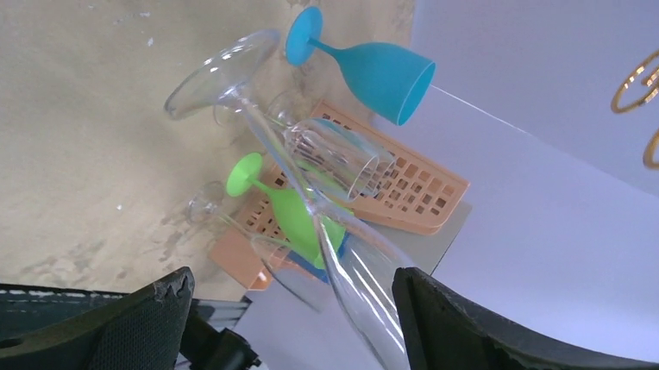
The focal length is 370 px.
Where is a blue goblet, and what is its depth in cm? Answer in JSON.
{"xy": [387, 73], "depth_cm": 40.3}
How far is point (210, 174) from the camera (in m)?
0.469
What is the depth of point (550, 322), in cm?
80.5
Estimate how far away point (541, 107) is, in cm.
82.2
